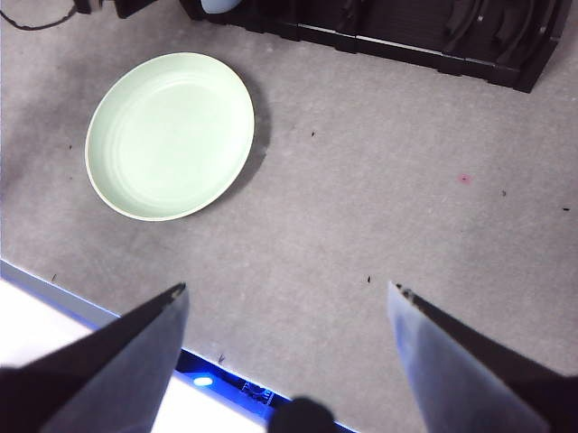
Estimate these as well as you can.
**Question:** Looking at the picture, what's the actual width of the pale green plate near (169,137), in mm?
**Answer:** About 200 mm, judging by the image.

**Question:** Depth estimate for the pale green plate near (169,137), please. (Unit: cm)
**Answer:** Depth: 47.2 cm.

